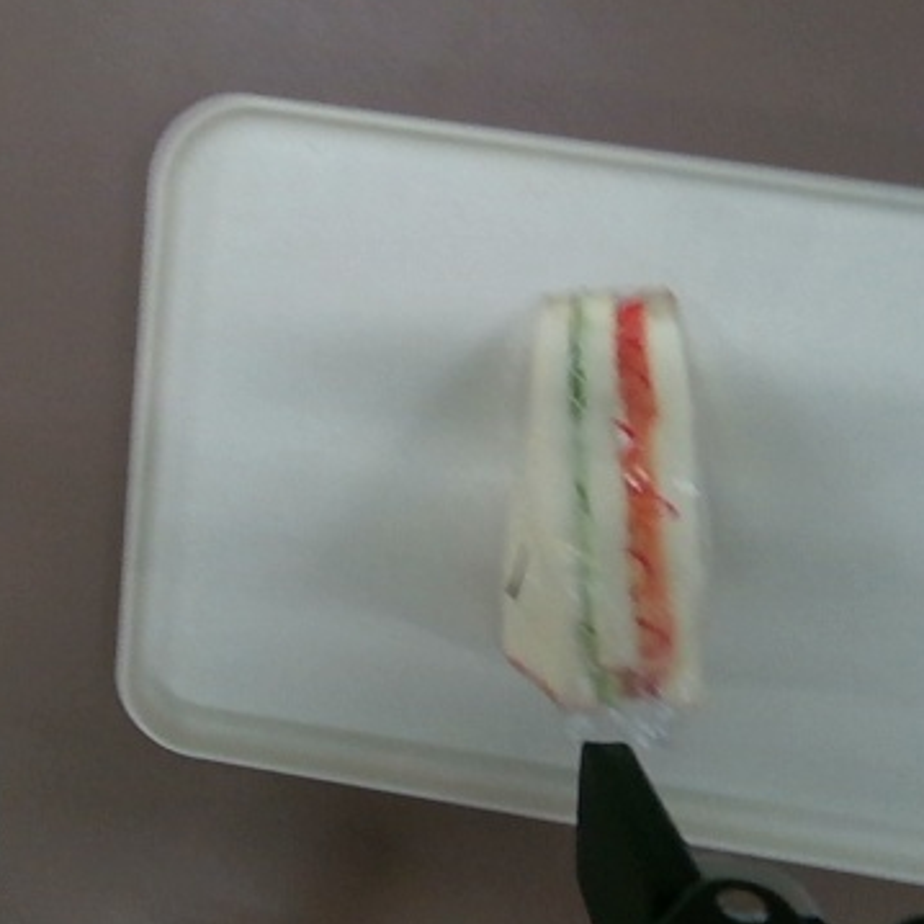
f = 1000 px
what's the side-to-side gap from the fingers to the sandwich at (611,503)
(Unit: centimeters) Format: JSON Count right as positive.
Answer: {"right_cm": 9.0}
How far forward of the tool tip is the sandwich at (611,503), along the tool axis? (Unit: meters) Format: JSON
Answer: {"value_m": 0.155}
